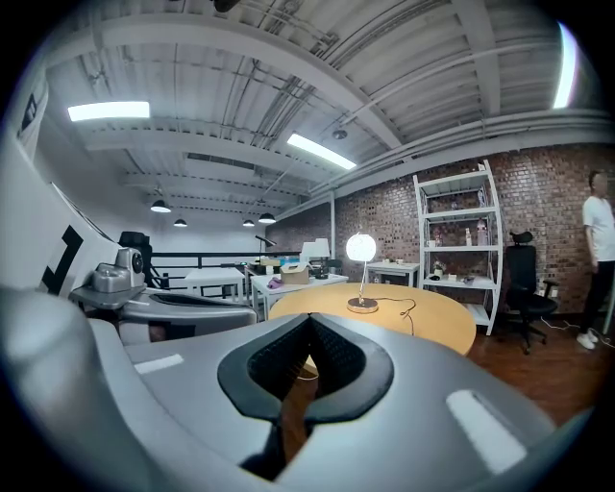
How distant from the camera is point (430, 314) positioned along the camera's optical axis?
1.606 ft

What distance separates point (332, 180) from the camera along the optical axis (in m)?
3.096

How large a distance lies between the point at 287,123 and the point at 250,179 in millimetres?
1628

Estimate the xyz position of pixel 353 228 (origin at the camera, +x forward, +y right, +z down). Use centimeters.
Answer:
(329.5, 102.2, -34.1)

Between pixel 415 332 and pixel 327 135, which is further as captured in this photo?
pixel 327 135

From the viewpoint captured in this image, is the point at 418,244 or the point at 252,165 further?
the point at 252,165

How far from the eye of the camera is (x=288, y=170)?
269.7cm

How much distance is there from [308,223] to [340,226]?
139.2cm

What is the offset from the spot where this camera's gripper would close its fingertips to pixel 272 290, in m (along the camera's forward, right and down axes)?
(0.861, -0.250, 0.281)

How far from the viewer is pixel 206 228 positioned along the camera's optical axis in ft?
16.819

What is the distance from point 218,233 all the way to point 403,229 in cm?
618.7

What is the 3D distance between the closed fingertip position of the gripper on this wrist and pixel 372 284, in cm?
115.9

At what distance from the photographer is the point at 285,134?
2.154 m

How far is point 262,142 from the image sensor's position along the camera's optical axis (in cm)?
234.1

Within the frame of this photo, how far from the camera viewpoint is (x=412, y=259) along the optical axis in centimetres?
219.6

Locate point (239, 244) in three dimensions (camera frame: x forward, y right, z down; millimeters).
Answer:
(5748, -2920, 74)

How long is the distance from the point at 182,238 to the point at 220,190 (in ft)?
9.667

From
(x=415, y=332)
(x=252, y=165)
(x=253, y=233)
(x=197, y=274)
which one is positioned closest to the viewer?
(x=415, y=332)

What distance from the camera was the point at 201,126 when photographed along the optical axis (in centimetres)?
164.2

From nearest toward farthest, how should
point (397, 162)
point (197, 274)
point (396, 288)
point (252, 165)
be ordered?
point (396, 288)
point (197, 274)
point (397, 162)
point (252, 165)

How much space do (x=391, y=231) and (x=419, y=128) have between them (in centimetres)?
190.9

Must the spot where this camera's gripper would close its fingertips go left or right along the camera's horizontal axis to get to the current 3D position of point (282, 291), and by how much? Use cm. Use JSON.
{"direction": "left", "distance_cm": 18.6}

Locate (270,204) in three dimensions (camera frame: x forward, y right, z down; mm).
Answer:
(5594, -1553, -1546)

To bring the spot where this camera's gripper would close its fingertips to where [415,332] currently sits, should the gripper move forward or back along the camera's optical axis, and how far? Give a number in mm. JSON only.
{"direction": "forward", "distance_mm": 292}

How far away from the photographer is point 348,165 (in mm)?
2182

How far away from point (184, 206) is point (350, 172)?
6.015m

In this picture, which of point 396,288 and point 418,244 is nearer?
point 396,288
